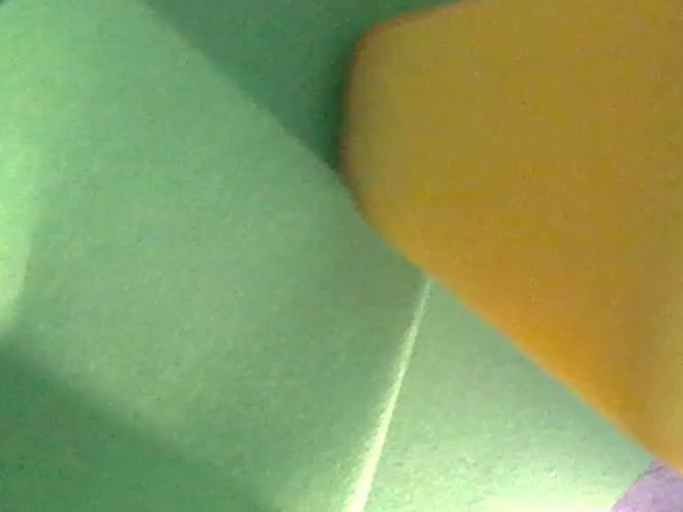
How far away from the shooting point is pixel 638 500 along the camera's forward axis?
130 mm

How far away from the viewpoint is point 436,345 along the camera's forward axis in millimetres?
87

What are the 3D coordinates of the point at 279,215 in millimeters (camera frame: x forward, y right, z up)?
(71, -5, 3)

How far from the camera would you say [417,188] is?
6.5 cm

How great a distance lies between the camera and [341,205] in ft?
0.247

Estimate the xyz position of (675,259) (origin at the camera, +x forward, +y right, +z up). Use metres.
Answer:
(0.048, 0.020, 0.000)

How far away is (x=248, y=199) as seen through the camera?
0.226ft

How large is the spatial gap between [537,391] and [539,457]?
11 millimetres

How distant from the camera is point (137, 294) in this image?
64mm

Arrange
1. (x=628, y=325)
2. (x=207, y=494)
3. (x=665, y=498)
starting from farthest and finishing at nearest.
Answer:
(x=665, y=498) > (x=207, y=494) > (x=628, y=325)

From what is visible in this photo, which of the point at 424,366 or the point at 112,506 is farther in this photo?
the point at 424,366

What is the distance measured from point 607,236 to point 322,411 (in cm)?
3.7

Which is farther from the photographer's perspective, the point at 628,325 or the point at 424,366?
the point at 424,366

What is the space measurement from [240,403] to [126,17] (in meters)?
0.033

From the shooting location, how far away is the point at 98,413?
63 mm

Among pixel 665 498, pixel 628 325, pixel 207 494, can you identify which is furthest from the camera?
pixel 665 498

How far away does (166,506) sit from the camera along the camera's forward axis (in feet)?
0.225

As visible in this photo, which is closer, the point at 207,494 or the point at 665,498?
the point at 207,494

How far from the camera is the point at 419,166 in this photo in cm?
6.5

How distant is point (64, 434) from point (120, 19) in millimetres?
31

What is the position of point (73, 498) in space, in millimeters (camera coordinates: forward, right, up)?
(63, -21, -19)
